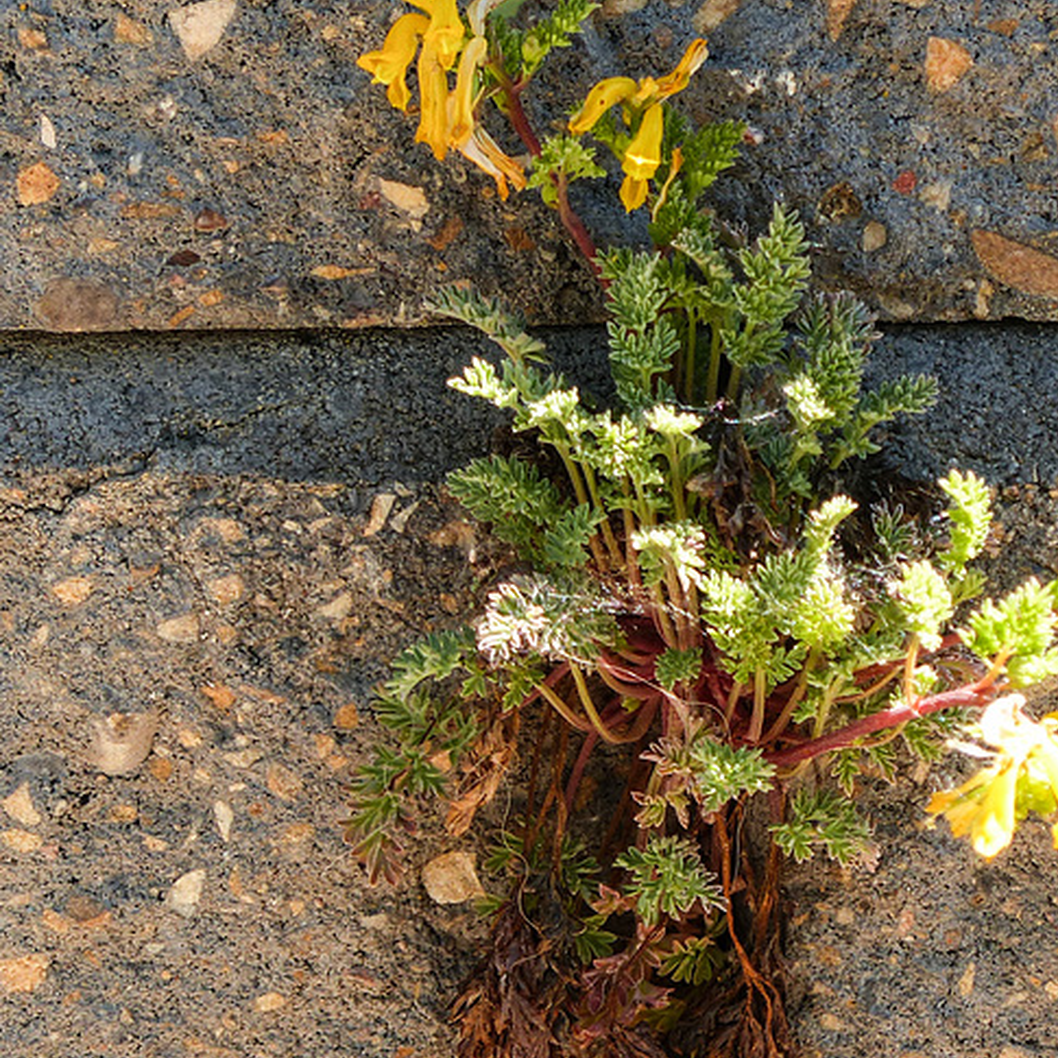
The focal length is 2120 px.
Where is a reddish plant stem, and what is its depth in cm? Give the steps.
Location: (884, 723)
Opposite edges: (766, 760), (995, 683)
Span in the image = sqrt((995 - 766)^2 + (760 - 683)^2) = 242 px
Actual span: about 3.0 cm
Distance = focal length * actual span / span in the image = 2120 * 3.0 / 242 = 26.3 cm
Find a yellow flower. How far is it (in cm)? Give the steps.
Location: (640, 118)
Opposite edges: (620, 199), (696, 40)
Span in the image = sqrt((696 - 620)^2 + (199 - 40)^2) = 176 px
Actual span: about 2.2 cm
Distance = focal length * actual span / span in the image = 2120 * 2.2 / 176 = 26.5 cm
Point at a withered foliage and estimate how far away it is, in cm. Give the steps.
Location: (616, 1039)
Opposite edges: (459, 1035), (790, 1039)
Span in the image = sqrt((790 - 459)^2 + (1039 - 1035)^2) = 331 px
Actual span: about 4.7 cm
Distance = focal length * actual span / span in the image = 2120 * 4.7 / 331 = 30.1 cm
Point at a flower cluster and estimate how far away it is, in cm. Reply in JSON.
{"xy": [1056, 751], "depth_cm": 24.4}
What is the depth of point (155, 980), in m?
0.32
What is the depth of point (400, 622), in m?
0.31
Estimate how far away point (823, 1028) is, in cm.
32.4
